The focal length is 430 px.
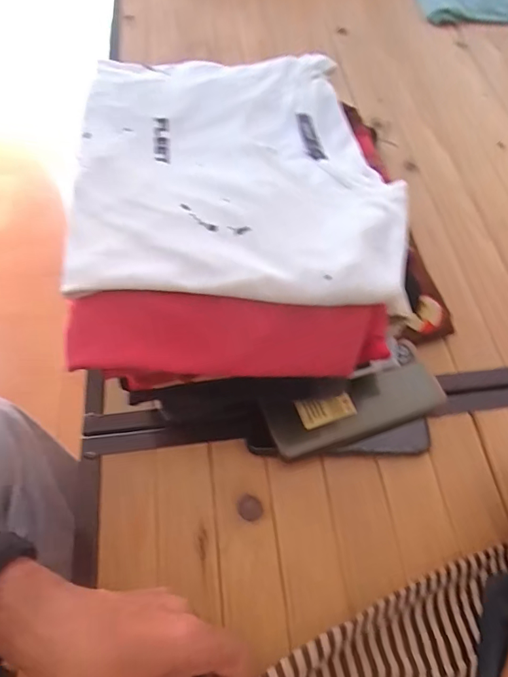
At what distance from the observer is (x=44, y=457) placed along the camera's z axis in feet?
1.35

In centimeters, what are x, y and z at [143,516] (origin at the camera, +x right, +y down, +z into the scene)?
(-9.3, 15.0, 36.6)

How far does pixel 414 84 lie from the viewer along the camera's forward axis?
26.57 inches

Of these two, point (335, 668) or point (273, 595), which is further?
point (273, 595)

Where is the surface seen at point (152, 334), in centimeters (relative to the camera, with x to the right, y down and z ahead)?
(-6.7, -0.2, 28.8)

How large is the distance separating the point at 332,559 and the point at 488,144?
1.889ft

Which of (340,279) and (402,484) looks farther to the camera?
(402,484)

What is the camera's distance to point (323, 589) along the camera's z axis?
345 mm

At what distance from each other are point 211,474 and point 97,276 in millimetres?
199

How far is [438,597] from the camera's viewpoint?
0.33 metres

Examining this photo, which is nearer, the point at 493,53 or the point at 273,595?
the point at 273,595

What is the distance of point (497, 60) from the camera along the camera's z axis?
69.5 centimetres

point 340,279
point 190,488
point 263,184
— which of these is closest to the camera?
point 340,279

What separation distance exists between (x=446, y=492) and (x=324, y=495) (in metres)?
0.10

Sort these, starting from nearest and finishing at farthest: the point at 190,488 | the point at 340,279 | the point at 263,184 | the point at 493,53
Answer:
1. the point at 340,279
2. the point at 263,184
3. the point at 190,488
4. the point at 493,53

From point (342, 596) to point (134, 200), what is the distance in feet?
1.12

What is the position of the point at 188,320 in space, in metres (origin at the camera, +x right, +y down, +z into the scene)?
(-0.044, -0.012, 0.292)

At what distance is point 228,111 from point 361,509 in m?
0.38

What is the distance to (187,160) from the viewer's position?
36.0 centimetres

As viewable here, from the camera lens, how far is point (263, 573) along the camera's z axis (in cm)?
35.4

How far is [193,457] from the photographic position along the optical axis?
0.39 meters

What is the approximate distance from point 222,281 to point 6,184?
1130 millimetres

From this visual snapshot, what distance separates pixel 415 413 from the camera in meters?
0.40
